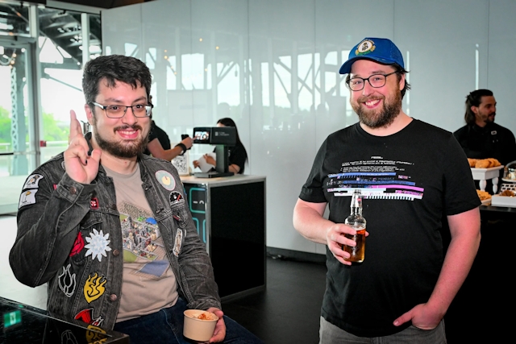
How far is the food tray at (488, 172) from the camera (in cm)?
372.4
